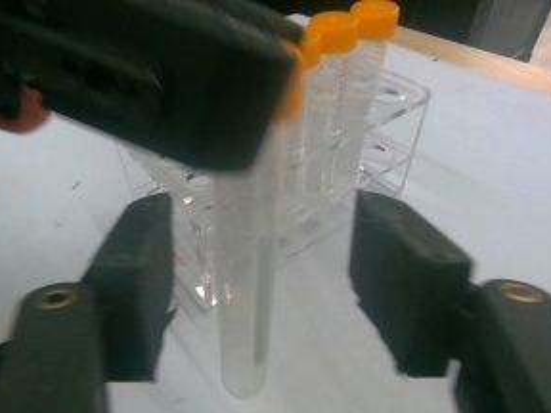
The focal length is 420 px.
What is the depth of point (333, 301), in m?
0.218
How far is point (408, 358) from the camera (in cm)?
8.1
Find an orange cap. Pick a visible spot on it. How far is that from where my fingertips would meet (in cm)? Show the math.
Where the fingertips would meet: at (265, 253), depth: about 11.2 cm
Orange cap: at (381, 20), depth: about 17.6 cm
Forward = object depth - fingertip depth = 17.6 - 11.2 = 6.4 cm
Right of the fingertips: about 5.4 cm
Down from the fingertips: about -9.6 cm
Straight-line distance = sqrt(forward^2 + right^2 + down^2) = sqrt(6.4^2 + 5.4^2 + (-9.6)^2) = 12.7 cm
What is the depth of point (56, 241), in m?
0.261
